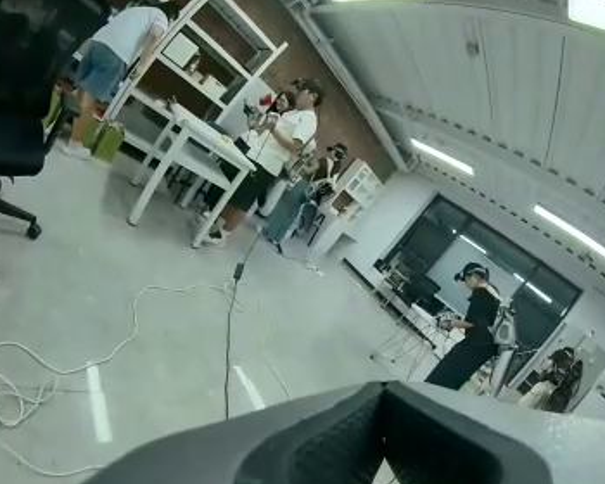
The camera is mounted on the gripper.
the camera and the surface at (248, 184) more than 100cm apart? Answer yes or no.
yes
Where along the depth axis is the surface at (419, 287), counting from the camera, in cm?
445.5cm
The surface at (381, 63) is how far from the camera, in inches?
131.6in
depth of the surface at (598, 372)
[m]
1.964m
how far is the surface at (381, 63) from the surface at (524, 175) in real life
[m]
2.600m
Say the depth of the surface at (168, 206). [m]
2.506m
